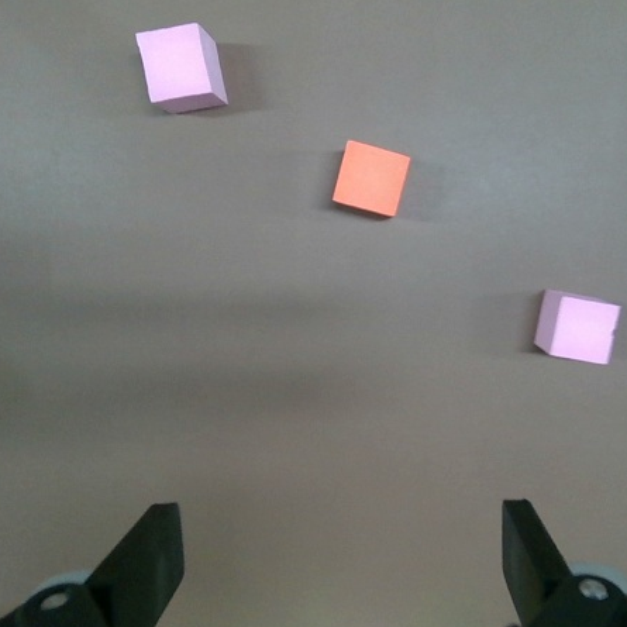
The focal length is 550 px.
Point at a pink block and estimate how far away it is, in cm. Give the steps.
Location: (576, 326)
Edges: (538, 320), (614, 336)
Apparent span = √((614 - 538)² + (336 - 320)²) = 78 px
Physical span ≈ 7.8 cm
Depth = focal length · physical span / apparent span = 550 · 7.8 / 78 = 55.0 cm
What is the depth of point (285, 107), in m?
0.57
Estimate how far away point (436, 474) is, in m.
0.63
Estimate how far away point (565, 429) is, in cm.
62.5
